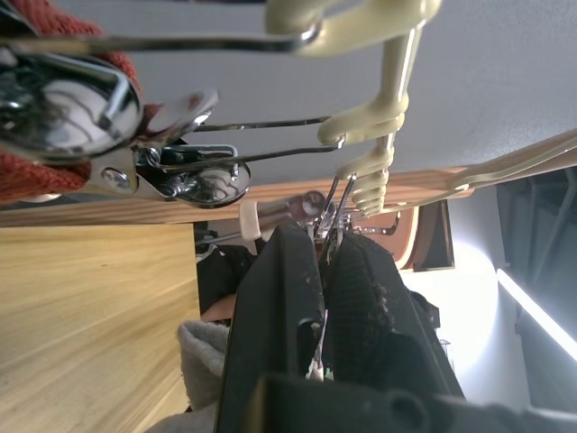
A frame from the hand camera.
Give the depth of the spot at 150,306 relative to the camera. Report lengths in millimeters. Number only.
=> 422
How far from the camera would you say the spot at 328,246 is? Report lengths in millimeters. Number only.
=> 91
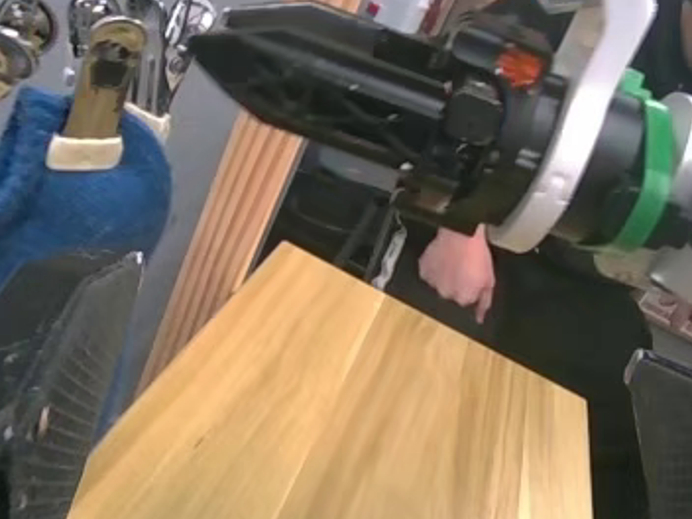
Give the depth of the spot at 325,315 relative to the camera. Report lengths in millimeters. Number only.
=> 583
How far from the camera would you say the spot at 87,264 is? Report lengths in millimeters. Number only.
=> 84
